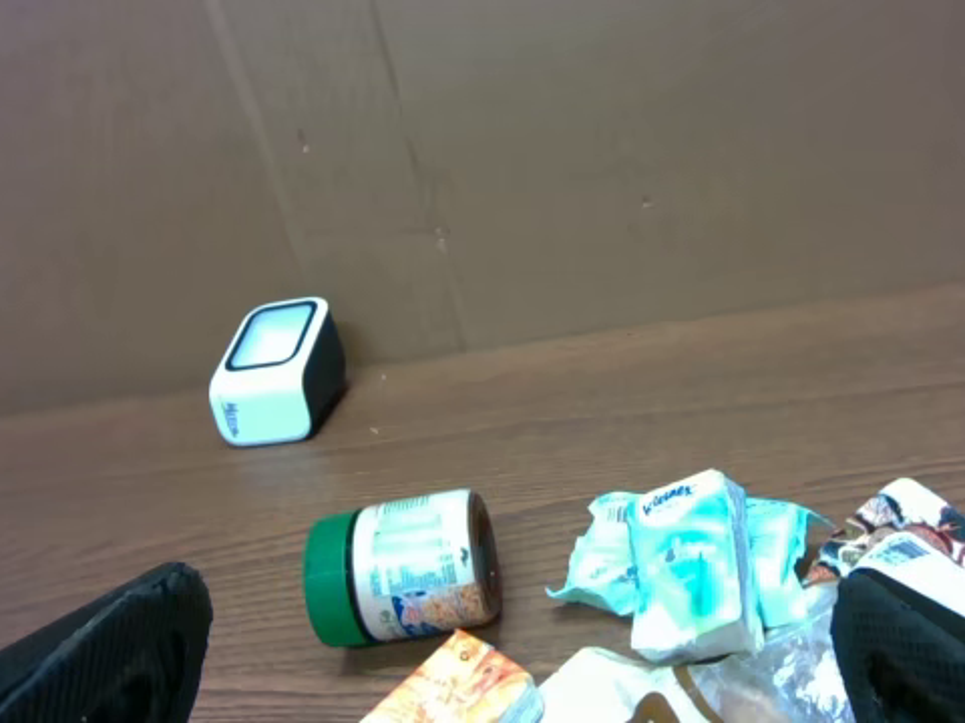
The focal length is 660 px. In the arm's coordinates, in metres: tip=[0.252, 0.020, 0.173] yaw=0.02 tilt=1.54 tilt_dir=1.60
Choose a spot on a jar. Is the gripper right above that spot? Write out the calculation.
Jar: pixel (399, 567)
Going straight down, the gripper lands: below the image
Offset right in the image ≈ -0.087 m
Offset up in the image ≈ 0.157 m
Image right, in the arm's axes = (cos(yaw), sin(yaw)) = (cos(0.02), sin(0.02)) = (1.000, 0.020)
Image up, in the arm's axes = (-sin(yaw), cos(yaw)) = (-0.020, 1.000)
Move = offset right × image right + offset up × image up = -0.087 × (1.000, 0.020) + 0.157 × (-0.020, 1.000) = (-0.090, 0.155) m
New position = tip + move = (0.252, 0.020) + (-0.090, 0.155) = (0.162, 0.175) m
Length of the move = √((-0.090)² + 0.155²) = 0.179 m
Lined up (within 0.02 m)? 0.179 ≥ 0.02, so no
